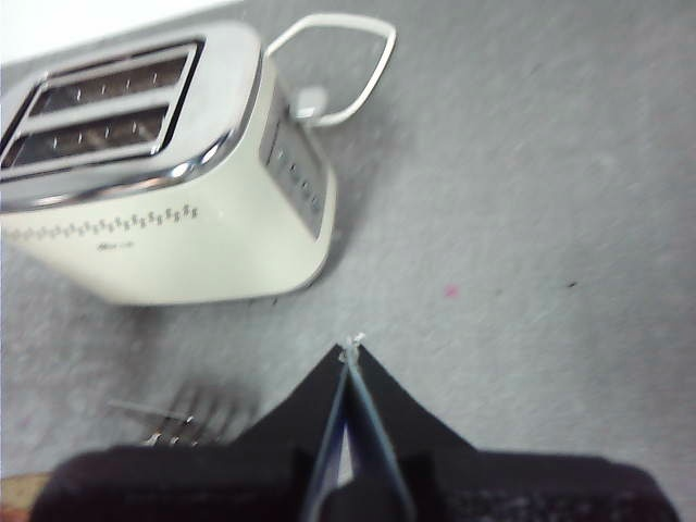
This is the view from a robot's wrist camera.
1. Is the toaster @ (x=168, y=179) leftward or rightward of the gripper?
Left
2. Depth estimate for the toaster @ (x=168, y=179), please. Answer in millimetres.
About 295 mm
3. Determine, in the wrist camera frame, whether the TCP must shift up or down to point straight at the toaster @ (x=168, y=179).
Up
